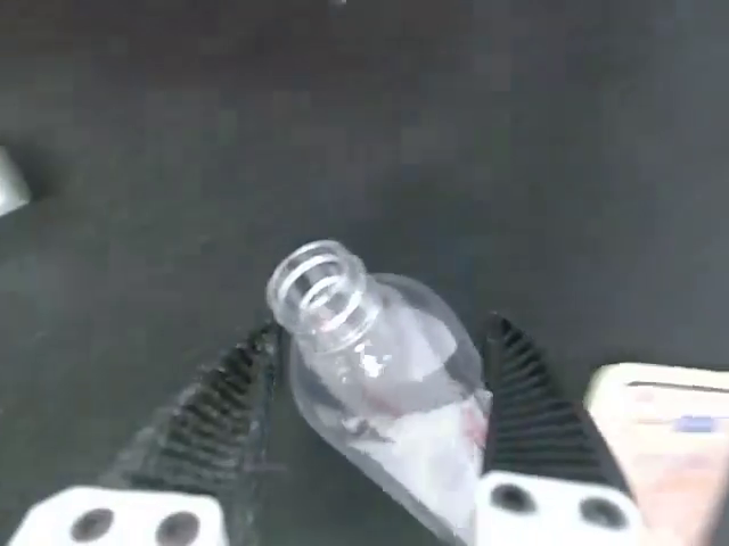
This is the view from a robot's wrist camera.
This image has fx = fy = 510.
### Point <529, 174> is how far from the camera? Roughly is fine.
Roughly 16 cm from the viewpoint.

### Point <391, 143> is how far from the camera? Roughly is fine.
Roughly 15 cm from the viewpoint.

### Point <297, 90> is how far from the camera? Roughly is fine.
Roughly 14 cm from the viewpoint.

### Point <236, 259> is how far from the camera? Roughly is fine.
Roughly 14 cm from the viewpoint.

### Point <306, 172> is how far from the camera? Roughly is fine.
Roughly 14 cm from the viewpoint.

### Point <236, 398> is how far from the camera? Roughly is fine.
Roughly 10 cm from the viewpoint.

